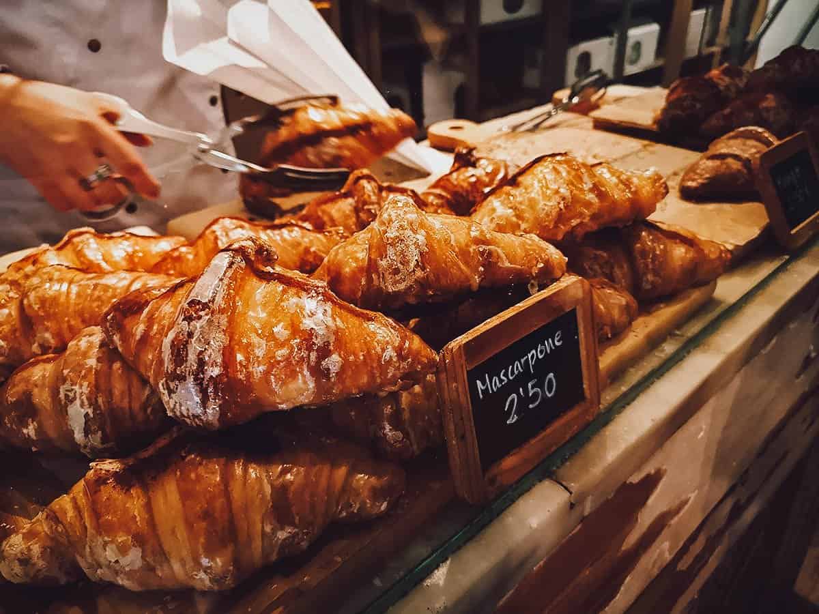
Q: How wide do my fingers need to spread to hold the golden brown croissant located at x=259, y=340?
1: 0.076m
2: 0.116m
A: 1: 0.076m
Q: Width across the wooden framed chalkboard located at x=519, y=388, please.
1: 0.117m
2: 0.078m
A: 2: 0.078m
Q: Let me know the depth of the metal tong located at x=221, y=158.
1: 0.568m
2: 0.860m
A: 1: 0.568m
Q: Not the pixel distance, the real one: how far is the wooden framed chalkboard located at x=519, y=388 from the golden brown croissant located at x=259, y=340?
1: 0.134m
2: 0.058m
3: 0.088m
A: 1: 0.134m
